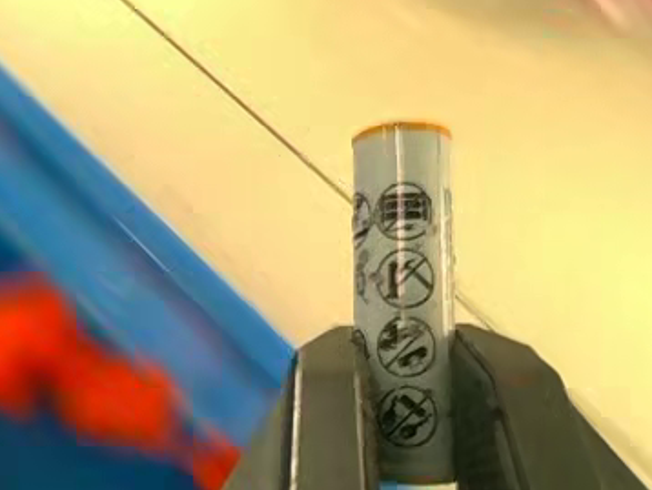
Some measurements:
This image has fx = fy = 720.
Point to the batteries. Answer: [405, 301]
So how far away from us is the surface at [454, 385] in this picture? Give it in mm. Just the number. Answer: 90
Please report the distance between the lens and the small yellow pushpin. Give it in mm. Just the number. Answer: not in view
Could you estimate how far the surface at [290, 434] is from the camera? Give it in mm. Just the number. Answer: 71
